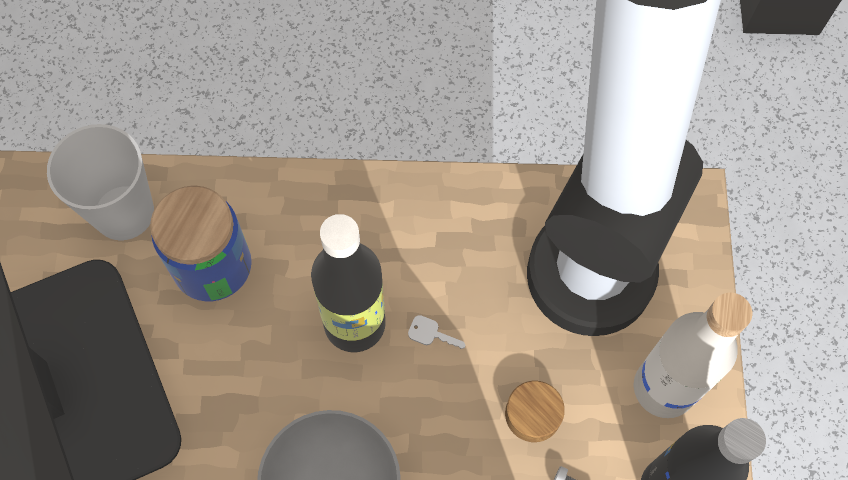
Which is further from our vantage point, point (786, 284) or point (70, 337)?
point (786, 284)

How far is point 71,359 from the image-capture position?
101.1cm

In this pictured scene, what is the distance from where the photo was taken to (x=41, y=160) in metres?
1.10

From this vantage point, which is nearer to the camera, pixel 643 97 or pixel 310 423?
pixel 643 97

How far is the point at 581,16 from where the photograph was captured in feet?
7.26

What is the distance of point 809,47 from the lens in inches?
86.19

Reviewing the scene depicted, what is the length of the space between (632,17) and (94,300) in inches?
25.00

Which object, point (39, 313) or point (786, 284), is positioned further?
point (786, 284)

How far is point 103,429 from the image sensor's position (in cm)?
98.7

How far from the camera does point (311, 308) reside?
3.421 ft

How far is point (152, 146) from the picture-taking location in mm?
2092

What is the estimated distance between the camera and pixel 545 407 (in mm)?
983

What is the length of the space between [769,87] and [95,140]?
1.54 meters

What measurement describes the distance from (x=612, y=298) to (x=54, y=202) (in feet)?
1.85

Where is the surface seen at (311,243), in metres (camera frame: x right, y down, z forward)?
(-0.112, 0.003, 1.068)

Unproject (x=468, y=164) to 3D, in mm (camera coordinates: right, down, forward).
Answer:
(46, -78, 1102)

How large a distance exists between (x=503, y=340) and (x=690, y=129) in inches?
47.84
